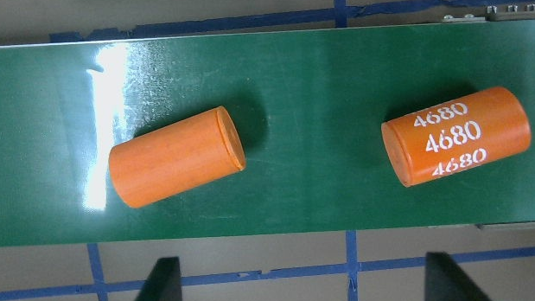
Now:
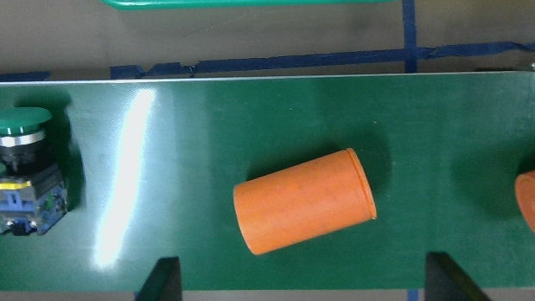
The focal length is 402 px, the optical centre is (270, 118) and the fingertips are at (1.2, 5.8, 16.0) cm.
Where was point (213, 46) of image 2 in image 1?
[148, 10]
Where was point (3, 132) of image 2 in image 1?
out of view
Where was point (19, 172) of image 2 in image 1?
out of view
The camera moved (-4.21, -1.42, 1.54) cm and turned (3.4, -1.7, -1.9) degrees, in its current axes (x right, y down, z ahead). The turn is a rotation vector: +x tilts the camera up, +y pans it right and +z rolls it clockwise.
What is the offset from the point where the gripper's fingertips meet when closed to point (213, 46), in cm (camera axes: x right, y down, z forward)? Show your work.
Same point in image 1: (148, 10)
Lens distortion: small
Corrected for the turn = (148, 10) rotated by (-3.4, 1.7, 1.9) degrees = (166, 32)
Disparity in x = 166 - 213 = -47 px
Pixels from centre = 166 - 270 = -104 px
Depth = (focal length · move right - pixels from centre · move ahead) / disparity = (402 · (-4.21) - (-104) · 1.54) / (-47) = (-1692.42 - (-160.16)) / (-47) = -1532.26 / (-47) = 32.6 cm
Right of the camera = (x - centre x) · depth / focal length = (213 - 270) · 32.6 / 402 = -4.6 cm
Down from the camera = (y - centre y) · depth / focal length = (46 - 118) · 32.6 / 402 = -5.8 cm
Offset = (right, down, depth) - fingertips = (-4.6, -5.8, 32.6) - (1.2, 5.8, 16.0) = (-5.8, -11.6, 16.6) cm
Between the fingers? no
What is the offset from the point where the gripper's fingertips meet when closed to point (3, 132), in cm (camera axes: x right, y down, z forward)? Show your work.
Same point in image 1: out of view, so can't triangulate
Depth ≈ 24.7 cm
Right of the camera = (x - centre x) · depth / focal length = (3 - 270) · 24.7 / 402 = -16.4 cm
Down from the camera = (y - centre y) · depth / focal length = (132 - 118) · 24.7 / 402 = 0.9 cm
Offset = (right, down, depth) - fingertips = (-16.4, 0.9, 24.7) - (1.2, 5.8, 16.0) = (-17.6, -4.9, 8.7) cm
Between the fingers? no
